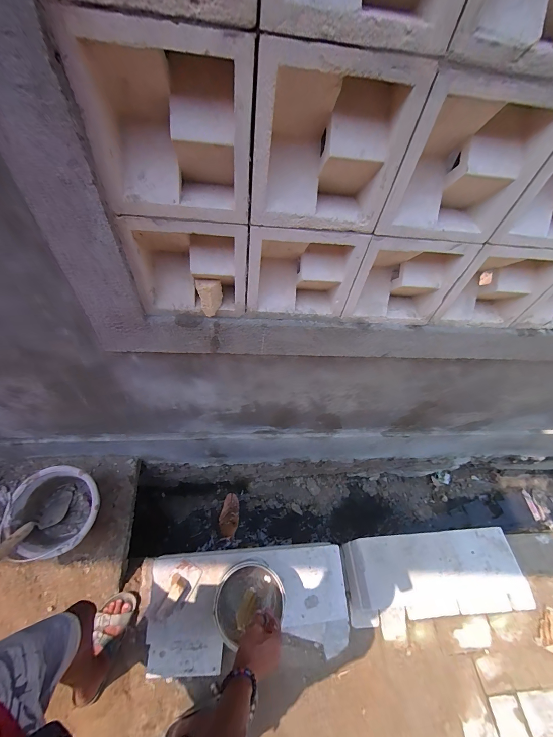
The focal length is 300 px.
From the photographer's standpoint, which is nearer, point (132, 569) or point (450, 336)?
point (450, 336)

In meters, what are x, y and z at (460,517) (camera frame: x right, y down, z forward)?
(0.986, 0.800, 1.622)

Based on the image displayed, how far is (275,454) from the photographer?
47.24 inches

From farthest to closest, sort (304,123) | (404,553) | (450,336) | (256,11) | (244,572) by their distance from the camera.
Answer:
1. (404,553)
2. (244,572)
3. (450,336)
4. (304,123)
5. (256,11)

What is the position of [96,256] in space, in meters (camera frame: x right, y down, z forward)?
(-0.277, -0.172, 0.468)

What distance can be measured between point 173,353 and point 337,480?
1242mm

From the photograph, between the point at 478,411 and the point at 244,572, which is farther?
the point at 478,411

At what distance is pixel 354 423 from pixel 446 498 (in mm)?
968

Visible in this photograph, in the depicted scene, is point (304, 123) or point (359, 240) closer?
point (304, 123)

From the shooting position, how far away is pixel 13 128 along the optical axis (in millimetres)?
341

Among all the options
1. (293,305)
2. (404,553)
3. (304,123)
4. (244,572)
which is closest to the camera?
(304,123)

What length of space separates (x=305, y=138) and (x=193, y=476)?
125.4 centimetres

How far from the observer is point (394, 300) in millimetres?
679

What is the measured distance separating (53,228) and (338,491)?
1.56 metres

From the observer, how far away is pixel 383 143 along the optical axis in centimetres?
40.2

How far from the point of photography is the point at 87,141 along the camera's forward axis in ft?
1.19

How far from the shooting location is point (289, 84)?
0.33 metres

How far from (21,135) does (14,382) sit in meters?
0.60

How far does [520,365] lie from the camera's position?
797 millimetres

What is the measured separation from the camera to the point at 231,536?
139.8 centimetres

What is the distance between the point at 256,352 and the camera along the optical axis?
692mm

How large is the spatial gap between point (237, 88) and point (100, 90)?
6.34 inches

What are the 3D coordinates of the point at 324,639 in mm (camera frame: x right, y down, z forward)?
(159, 894, 1001)
